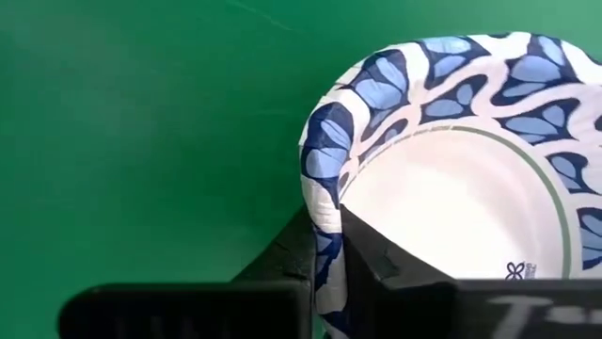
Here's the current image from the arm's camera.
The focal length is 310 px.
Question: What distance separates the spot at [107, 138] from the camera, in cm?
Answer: 12.9 centimetres or so.

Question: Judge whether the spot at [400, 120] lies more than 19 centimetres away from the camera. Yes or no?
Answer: no

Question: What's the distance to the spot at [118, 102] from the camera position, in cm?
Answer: About 12.8 centimetres.

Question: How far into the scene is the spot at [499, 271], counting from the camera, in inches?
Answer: 5.4 inches from the camera.

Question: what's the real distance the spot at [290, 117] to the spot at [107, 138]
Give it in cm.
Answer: Best guess: 7.8 centimetres.

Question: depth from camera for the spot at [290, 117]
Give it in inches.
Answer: 5.3 inches.

